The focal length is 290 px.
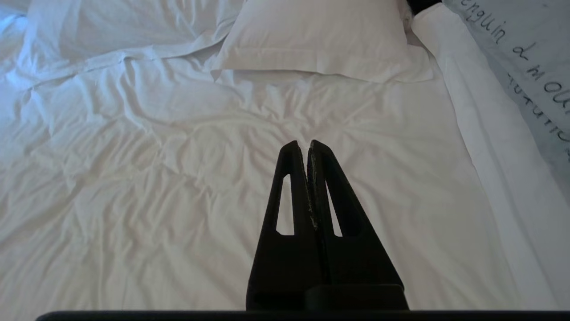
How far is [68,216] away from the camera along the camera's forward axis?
0.521m

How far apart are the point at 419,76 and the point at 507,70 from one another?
26.0 centimetres

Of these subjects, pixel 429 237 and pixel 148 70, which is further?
pixel 148 70

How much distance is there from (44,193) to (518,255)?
2.663ft

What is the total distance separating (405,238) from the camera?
1.397ft

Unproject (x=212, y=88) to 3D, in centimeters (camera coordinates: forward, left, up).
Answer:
(68.5, 17.5, 17.9)

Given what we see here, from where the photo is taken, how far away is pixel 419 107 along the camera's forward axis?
1.903ft

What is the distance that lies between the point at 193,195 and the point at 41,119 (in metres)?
0.503

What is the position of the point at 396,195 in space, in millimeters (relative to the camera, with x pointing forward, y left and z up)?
(467, -181, -54)

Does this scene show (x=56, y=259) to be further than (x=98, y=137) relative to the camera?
No

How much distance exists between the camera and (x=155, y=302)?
0.418 meters

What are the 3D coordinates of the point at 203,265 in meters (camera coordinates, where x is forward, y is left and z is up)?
(0.439, 0.127, -0.158)

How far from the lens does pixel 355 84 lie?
0.644m

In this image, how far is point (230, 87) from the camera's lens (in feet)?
2.224

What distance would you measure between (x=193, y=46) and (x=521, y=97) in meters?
0.709

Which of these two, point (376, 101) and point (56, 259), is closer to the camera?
point (56, 259)

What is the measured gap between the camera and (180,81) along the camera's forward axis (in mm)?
718

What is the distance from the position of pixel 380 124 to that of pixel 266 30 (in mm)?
312

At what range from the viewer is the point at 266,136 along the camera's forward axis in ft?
1.894

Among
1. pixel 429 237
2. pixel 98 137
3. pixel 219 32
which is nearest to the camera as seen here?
pixel 429 237

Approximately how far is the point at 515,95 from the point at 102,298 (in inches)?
26.06

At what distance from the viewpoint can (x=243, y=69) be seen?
0.645 metres

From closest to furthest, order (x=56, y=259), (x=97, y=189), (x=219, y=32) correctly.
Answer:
(x=56, y=259)
(x=97, y=189)
(x=219, y=32)
